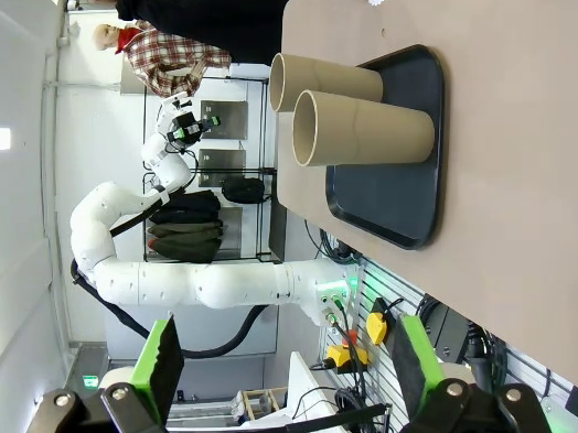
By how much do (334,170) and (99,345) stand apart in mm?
4609

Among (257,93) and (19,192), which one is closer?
(19,192)

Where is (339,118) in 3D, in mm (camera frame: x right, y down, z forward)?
(53, -103, 408)

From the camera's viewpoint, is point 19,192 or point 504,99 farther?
point 19,192

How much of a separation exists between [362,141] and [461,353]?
0.390 meters

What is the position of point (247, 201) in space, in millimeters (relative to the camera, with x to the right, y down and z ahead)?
(-412, -154, 3966)

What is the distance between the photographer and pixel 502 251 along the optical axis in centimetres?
35.9

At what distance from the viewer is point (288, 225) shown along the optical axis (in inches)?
154.01

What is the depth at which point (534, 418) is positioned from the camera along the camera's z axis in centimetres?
8.1

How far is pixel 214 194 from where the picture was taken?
13.566ft

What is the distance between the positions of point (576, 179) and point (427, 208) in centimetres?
22.1

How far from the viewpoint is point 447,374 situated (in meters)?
0.108

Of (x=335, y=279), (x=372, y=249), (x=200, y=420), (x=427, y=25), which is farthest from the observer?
(x=200, y=420)

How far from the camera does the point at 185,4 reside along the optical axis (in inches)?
65.19

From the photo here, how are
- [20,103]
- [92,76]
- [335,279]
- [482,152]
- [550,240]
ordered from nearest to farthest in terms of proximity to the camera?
1. [550,240]
2. [482,152]
3. [335,279]
4. [20,103]
5. [92,76]

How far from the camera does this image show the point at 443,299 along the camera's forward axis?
1.470 ft

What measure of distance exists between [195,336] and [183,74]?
118.11 inches

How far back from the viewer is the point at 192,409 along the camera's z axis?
4093 mm

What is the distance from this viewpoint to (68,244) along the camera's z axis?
13.223 feet

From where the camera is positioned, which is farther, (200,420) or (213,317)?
(213,317)

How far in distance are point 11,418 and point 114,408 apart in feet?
11.862

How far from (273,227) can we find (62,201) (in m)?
2.410

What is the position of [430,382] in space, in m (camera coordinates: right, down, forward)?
(0.040, 0.047, 0.101)
